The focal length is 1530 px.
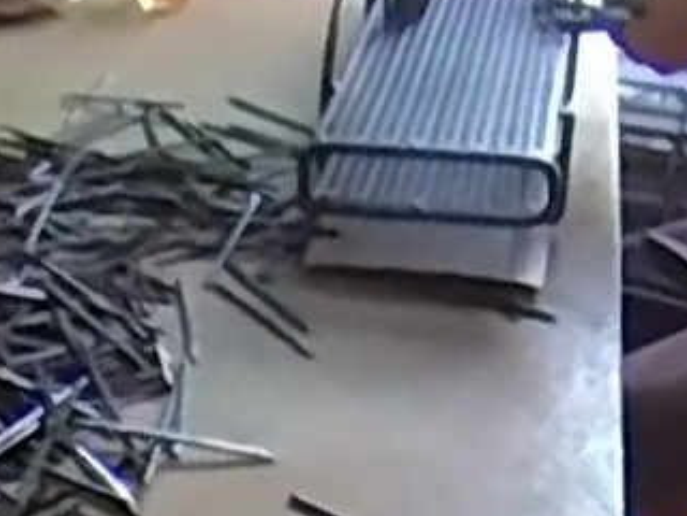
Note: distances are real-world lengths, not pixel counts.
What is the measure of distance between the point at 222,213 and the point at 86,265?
111mm

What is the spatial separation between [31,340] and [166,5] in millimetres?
622

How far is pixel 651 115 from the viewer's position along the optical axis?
2.351 meters

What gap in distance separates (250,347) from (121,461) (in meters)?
0.133

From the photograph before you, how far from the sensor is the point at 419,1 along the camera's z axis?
111.2 centimetres

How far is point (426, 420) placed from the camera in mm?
804

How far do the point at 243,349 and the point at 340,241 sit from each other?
111 mm

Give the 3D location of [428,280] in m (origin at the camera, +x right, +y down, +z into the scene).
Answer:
(0.051, 0.014, 0.924)

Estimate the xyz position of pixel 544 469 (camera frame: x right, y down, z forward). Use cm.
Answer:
(10.2, 10.7, 77.2)

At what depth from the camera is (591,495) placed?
74.3 cm

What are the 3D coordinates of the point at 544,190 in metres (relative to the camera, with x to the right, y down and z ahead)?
(0.117, -0.039, 0.895)

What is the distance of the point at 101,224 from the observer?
3.183 ft

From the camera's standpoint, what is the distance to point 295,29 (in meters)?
1.230

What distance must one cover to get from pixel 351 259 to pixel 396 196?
0.152 feet

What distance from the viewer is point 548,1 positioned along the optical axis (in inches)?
45.01

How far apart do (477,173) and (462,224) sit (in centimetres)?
3.4

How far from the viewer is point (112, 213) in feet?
3.235

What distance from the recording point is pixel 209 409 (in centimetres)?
79.2
